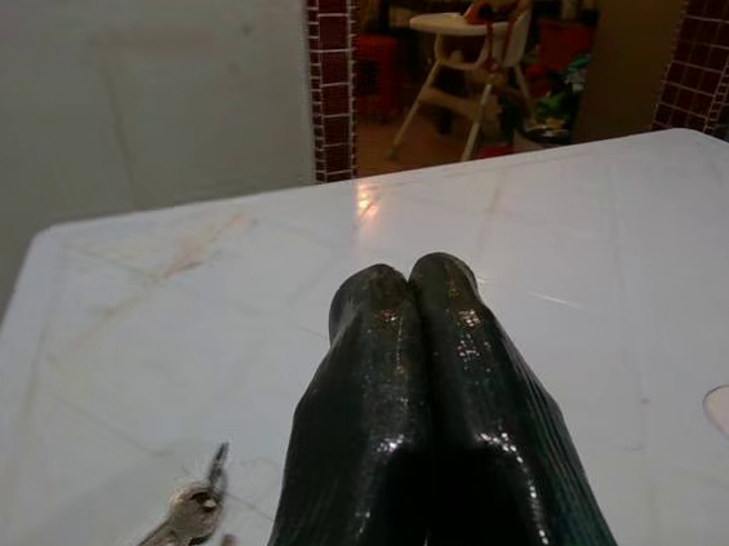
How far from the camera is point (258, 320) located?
14.18 inches

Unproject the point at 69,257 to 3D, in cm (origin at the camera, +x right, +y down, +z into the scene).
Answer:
(-24.2, -1.3, 43.5)

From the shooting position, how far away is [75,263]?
1.394ft

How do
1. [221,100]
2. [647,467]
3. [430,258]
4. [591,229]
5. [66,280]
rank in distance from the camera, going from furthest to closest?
[221,100] > [591,229] > [66,280] > [647,467] > [430,258]

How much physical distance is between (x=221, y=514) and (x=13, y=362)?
18.3 cm

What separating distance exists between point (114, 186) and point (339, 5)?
479 mm

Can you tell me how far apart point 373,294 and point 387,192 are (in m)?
0.467

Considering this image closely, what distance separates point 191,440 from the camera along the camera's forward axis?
0.274 meters

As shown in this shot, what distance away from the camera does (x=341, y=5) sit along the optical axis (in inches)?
32.43

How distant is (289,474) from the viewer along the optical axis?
0.206ft

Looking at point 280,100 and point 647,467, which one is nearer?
point 647,467

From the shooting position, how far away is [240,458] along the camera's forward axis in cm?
26.3

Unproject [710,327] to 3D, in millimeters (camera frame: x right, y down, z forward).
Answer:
(236, 37, 351)

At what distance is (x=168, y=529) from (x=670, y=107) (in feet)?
4.627

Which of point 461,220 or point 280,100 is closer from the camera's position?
point 461,220

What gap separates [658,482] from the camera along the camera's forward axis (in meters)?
0.251

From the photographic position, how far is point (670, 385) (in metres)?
0.305

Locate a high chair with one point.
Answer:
[465,63]
